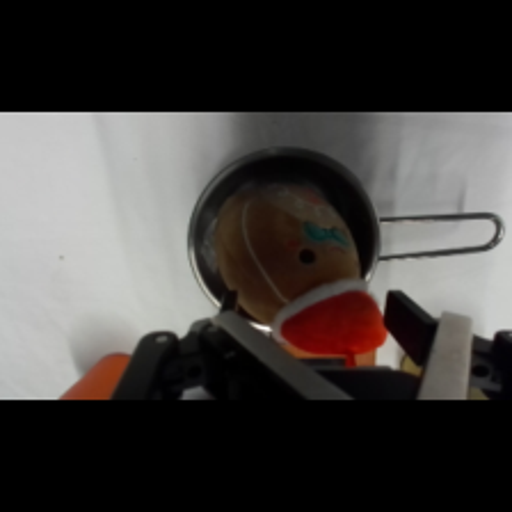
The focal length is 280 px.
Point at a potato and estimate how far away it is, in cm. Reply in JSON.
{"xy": [275, 248], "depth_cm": 15.0}
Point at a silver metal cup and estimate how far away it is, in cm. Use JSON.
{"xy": [245, 188], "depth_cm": 18.6}
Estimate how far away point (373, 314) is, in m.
0.154
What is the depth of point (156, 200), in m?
0.229
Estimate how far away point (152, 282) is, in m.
0.253
